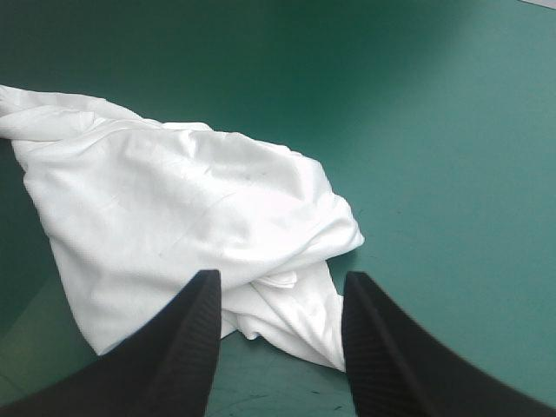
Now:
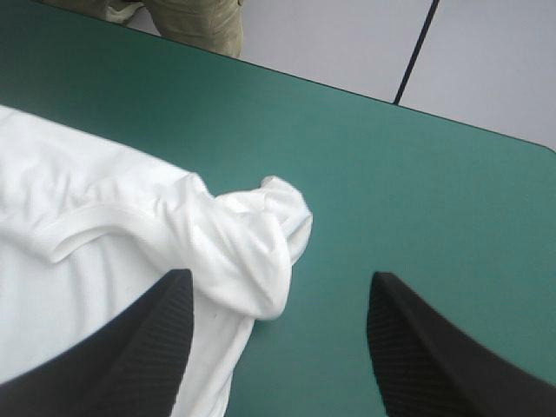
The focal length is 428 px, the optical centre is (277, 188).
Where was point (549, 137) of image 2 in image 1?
out of view
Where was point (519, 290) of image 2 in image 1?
out of view
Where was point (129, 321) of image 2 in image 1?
on the gripper
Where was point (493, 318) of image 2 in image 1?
out of view
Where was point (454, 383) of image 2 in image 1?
on the gripper
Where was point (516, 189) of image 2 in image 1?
out of view
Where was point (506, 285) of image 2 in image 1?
out of view
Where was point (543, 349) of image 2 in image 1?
out of view
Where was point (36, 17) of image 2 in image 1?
out of view
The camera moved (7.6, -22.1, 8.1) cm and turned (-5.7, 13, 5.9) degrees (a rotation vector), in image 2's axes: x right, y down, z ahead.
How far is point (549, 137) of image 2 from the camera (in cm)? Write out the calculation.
In image 1: out of view, so can't triangulate
Depth by eye ≈ 161.5 cm
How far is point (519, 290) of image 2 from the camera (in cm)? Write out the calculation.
In image 1: out of view, so can't triangulate
Depth by eye ≈ 44.7 cm
